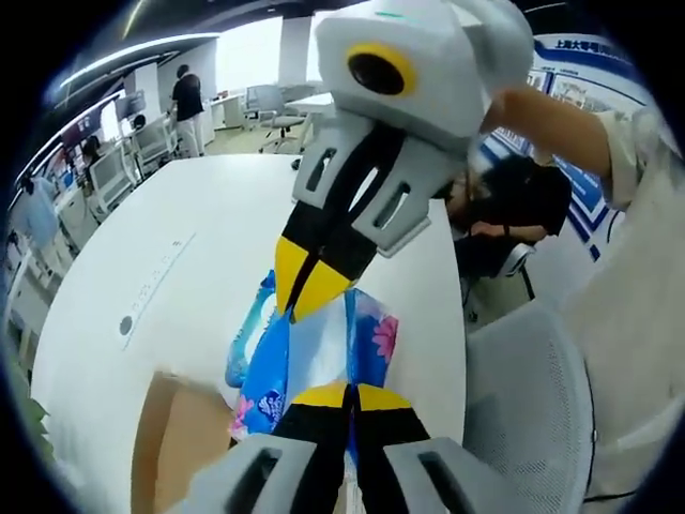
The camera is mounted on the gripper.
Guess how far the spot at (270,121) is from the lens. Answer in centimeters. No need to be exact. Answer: The depth is 204 cm.
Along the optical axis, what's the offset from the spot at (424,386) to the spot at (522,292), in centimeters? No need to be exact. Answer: by 119 cm
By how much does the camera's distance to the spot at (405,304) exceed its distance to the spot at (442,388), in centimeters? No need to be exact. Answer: 8 cm more distance.
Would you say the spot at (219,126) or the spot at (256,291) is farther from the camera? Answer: The farther one is the spot at (219,126).
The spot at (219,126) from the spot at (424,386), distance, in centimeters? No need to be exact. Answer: Best guess: 467 cm.
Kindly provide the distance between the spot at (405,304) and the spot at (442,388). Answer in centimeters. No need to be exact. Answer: Straight line: 15 cm.
